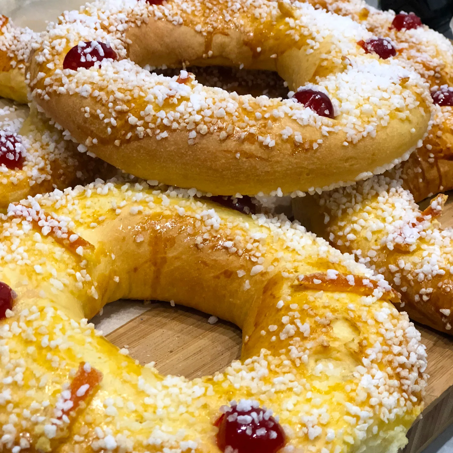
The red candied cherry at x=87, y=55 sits 12.5 inches from the camera.
